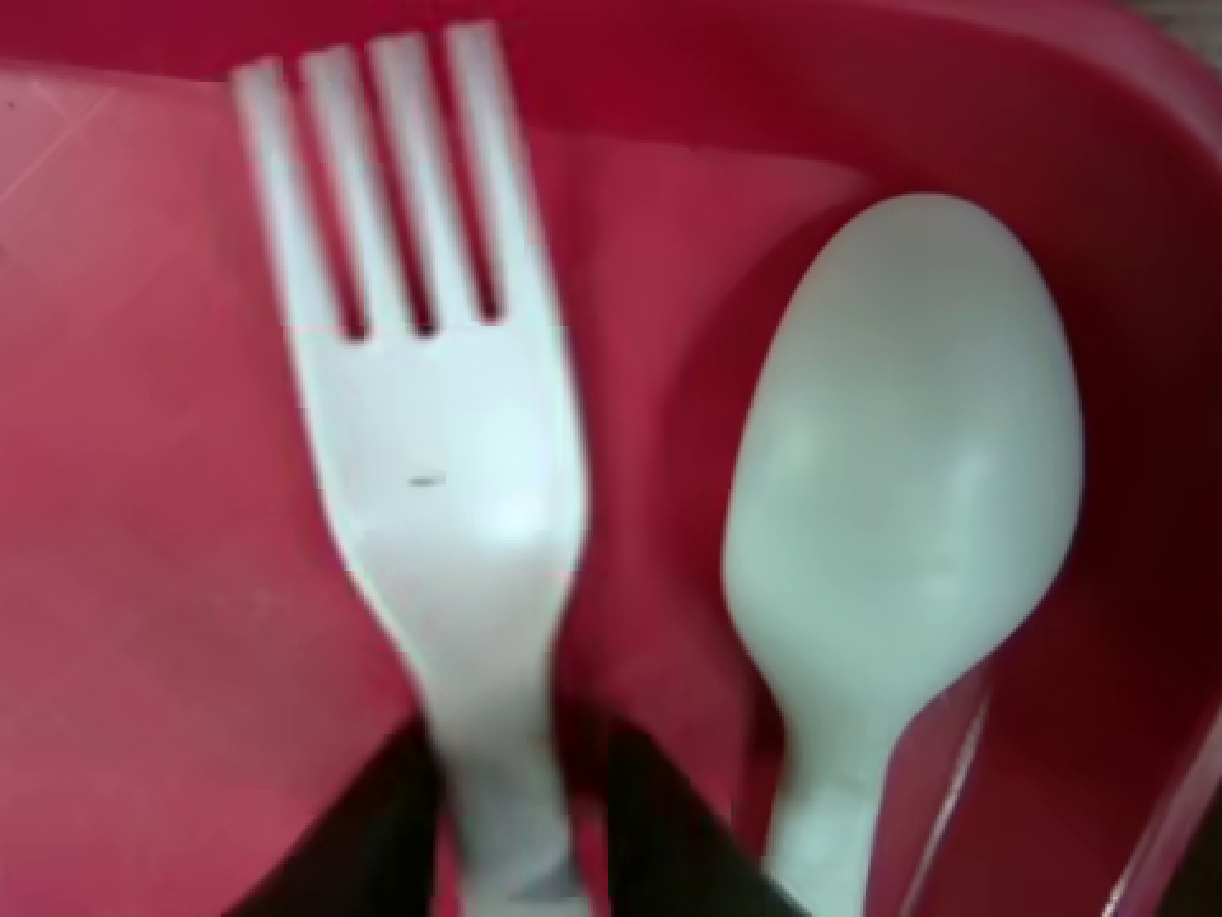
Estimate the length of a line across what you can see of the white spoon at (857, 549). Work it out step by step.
Real size ≈ 3.0 cm
Edges: (726, 514), (1038, 598)
Apparent size = √((1038 − 726)² + (598 − 514)²) = 323 px
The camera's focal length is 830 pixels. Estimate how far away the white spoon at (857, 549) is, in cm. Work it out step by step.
Depth = focal length × real size / apparent size = 830 × 3.0 / 323 = 7.7 cm
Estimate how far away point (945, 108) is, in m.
0.066
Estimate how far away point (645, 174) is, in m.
0.074
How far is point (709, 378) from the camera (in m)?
0.083
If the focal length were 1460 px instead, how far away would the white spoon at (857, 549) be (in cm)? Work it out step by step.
Depth = focal length × real size / apparent size = 1460 × 3.0 / 323 = 13.6 cm
